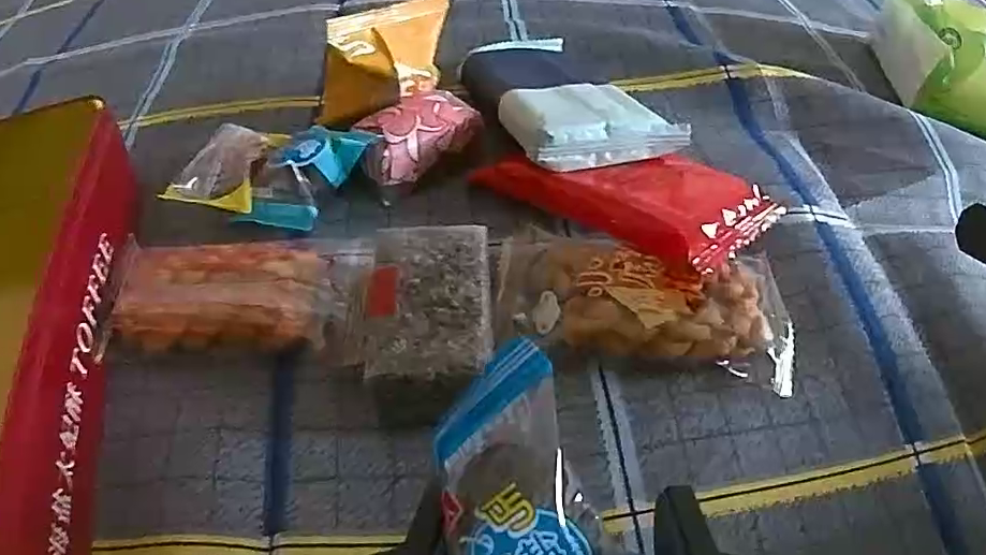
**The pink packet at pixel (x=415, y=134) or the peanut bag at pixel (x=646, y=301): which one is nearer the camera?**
peanut bag

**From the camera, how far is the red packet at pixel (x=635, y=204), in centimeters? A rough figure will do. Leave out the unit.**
22

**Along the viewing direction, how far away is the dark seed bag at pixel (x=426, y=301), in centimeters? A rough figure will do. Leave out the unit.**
19

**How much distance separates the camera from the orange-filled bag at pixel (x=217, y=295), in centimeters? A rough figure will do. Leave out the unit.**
19

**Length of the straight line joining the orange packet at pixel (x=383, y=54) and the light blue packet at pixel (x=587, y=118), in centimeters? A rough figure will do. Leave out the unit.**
9

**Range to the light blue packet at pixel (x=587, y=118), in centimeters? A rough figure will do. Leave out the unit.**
25

